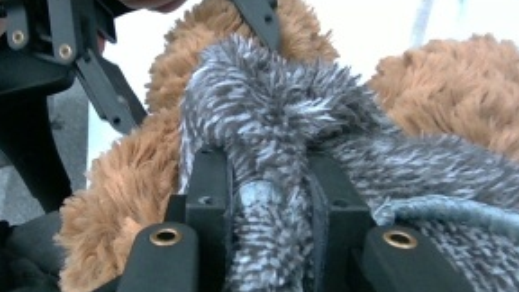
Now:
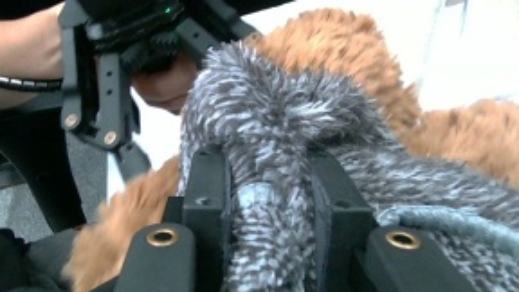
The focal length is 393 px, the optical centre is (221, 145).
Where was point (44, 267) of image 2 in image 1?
[27, 251]
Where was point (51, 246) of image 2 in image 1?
[34, 229]
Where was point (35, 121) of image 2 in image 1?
[14, 99]
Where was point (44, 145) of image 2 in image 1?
[27, 124]
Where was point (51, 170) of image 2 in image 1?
[36, 150]
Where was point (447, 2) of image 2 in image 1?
out of view
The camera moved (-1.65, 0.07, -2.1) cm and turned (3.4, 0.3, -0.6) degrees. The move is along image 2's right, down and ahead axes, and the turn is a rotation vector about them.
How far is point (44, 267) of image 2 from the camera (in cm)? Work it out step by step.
In image 1: (27, 251)
Lens distortion: small
With the camera's turn undone = (27, 251) rotated by (-3.4, -0.3, 0.6) degrees = (20, 275)
Shift in x = 20 − 44 = -24 px
Pixels from centre = 20 − 221 = -201 px
Depth = (focal length × move right − pixels from centre × move ahead) ÷ shift = (393 × (-1.65) − (-201) × (-2.1)) ÷ (-24) = (-648.45 − 422.1) ÷ (-24) = -1070.55 ÷ (-24) = 44.6 cm
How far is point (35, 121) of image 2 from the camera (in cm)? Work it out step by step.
In image 1: (14, 99)
Lens distortion: small
With the camera's turn undone = (14, 99) rotated by (-3.4, -0.3, 0.6) degrees = (13, 120)
Shift in x = 13 − 35 = -22 px
Pixels from centre = 13 − 221 = -208 px
Depth = (focal length × move right − pixels from centre × move ahead) ÷ shift = (393 × (-1.65) − (-208) × (-2.1)) ÷ (-22) = (-648.45 − 436.8) ÷ (-22) = -1085.25 ÷ (-22) = 49.3 cm
